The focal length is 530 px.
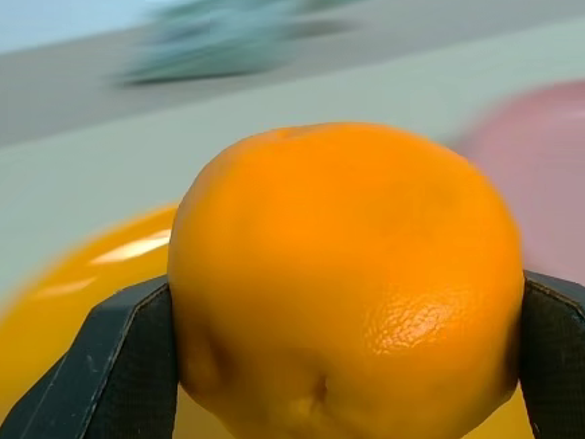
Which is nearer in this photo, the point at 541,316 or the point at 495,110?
the point at 541,316

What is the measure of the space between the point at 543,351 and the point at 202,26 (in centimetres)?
45.6

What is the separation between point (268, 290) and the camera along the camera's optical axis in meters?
0.078

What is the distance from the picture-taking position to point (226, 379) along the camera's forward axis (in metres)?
0.084

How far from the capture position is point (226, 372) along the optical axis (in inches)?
3.27

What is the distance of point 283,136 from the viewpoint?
101 mm

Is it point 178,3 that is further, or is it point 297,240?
point 178,3

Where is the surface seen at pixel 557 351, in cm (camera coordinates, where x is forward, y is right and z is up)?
(7.6, 3.9, -1.9)

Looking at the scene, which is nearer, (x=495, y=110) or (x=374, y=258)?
(x=374, y=258)

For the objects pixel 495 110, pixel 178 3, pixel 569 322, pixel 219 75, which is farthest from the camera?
pixel 178 3

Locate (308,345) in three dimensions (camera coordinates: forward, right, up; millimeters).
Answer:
(74, 2, -18)

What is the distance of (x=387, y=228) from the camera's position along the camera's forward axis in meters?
0.082

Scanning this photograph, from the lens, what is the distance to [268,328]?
0.077m

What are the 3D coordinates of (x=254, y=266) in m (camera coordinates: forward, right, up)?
(0.080, -0.006, -0.007)

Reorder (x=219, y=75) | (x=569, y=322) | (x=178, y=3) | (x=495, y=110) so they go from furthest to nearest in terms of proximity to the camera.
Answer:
(x=178, y=3)
(x=219, y=75)
(x=495, y=110)
(x=569, y=322)

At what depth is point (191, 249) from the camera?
86 millimetres

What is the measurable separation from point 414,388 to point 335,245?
0.024 metres

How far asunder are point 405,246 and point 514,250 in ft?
0.072

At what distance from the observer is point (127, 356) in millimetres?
70

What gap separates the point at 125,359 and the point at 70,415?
1.1 centimetres

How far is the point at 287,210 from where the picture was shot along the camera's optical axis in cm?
8.5

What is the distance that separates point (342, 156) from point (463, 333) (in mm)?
37
